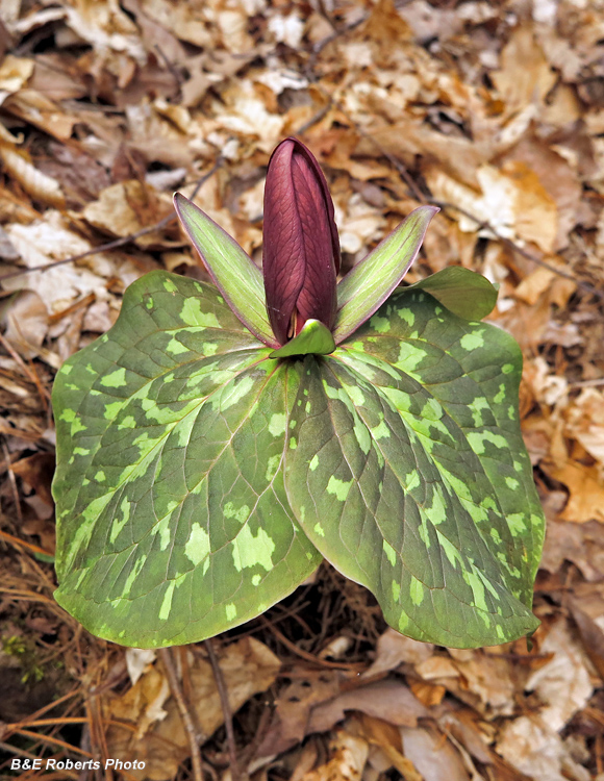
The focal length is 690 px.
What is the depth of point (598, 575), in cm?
30.9
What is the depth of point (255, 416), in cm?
20.3
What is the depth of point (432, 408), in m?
0.21
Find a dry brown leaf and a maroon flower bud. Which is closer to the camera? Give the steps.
Dry brown leaf: at (370, 704), depth ≈ 26.4 cm
Maroon flower bud: at (298, 243), depth ≈ 19.4 cm
Compare the depths: 19.4 < 26.4
Answer: maroon flower bud
